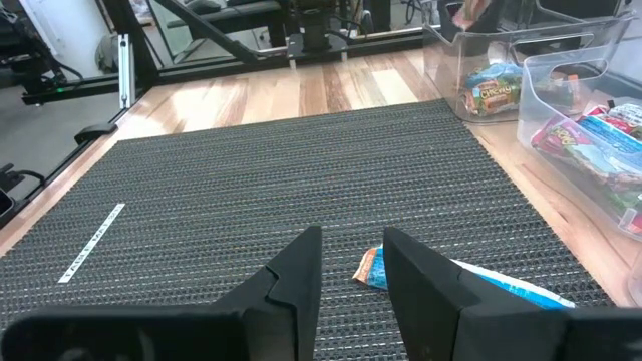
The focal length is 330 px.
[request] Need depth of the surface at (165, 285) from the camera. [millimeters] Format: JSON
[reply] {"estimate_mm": 256}
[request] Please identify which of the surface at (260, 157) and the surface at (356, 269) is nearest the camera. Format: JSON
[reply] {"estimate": "surface at (356, 269)"}
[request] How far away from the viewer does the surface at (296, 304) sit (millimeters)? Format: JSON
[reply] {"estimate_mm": 61}
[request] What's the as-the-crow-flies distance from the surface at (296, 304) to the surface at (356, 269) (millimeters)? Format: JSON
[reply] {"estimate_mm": 191}
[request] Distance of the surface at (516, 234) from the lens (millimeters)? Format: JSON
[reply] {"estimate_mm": 254}
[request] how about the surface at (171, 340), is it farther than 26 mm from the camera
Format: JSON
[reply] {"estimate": true}
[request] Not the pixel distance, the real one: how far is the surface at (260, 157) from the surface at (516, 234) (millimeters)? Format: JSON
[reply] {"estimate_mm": 280}
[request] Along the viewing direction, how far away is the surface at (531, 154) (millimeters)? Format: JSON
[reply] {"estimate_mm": 335}
